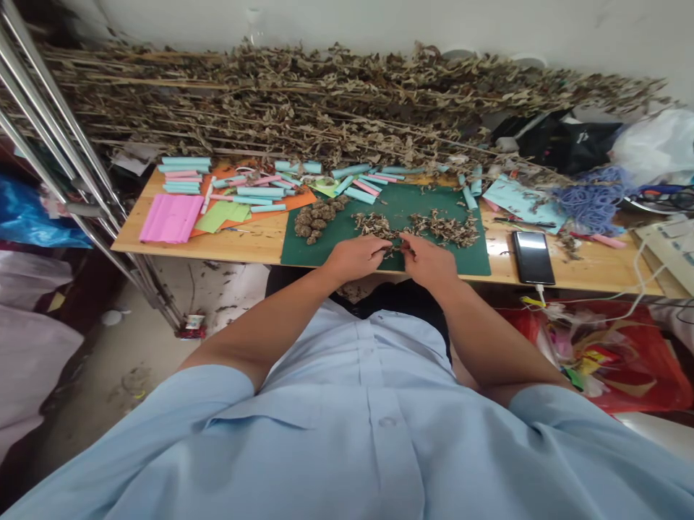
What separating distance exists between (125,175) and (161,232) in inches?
12.19

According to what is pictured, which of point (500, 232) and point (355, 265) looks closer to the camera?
point (355, 265)

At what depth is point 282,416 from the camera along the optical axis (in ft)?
0.652

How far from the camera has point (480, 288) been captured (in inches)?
51.70

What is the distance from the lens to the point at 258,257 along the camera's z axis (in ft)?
1.528

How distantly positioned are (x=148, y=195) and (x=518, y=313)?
112.1 centimetres

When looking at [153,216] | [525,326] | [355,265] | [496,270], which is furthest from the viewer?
[525,326]

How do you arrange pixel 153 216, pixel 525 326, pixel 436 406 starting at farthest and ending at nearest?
pixel 525 326
pixel 153 216
pixel 436 406

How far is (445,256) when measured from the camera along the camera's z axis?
428 millimetres

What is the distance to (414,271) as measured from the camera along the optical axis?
435mm

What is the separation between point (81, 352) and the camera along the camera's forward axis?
3.143ft

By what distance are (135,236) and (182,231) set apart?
108mm

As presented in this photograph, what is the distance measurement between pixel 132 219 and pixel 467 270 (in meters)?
0.734

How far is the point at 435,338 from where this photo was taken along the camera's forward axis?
52.8 cm

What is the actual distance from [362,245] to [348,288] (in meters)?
0.781

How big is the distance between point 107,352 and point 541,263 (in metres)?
1.656

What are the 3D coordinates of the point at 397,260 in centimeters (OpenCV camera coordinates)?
(10.7, 0.1, 49.3)

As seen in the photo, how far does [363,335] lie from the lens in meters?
0.416

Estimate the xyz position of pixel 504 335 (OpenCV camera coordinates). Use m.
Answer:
(0.235, 0.151, 0.355)

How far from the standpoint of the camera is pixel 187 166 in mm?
504

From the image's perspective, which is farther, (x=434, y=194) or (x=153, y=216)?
(x=434, y=194)

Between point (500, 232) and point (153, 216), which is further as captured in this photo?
point (500, 232)

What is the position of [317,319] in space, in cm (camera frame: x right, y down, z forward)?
(-6.4, 17.1, 49.2)
